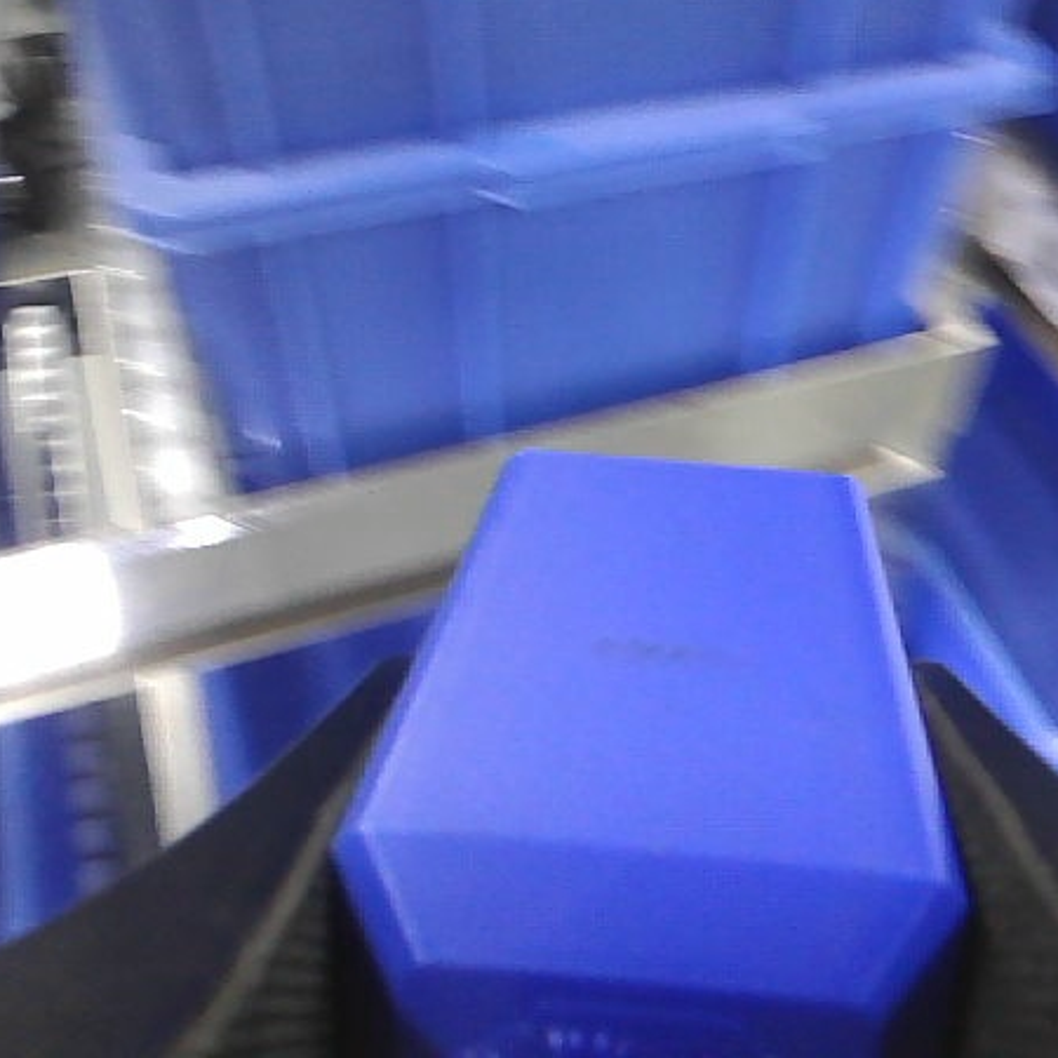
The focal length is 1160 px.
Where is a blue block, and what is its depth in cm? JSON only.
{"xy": [668, 612], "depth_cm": 10.7}
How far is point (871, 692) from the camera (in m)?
0.10
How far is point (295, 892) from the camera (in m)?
0.07
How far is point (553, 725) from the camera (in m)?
0.09
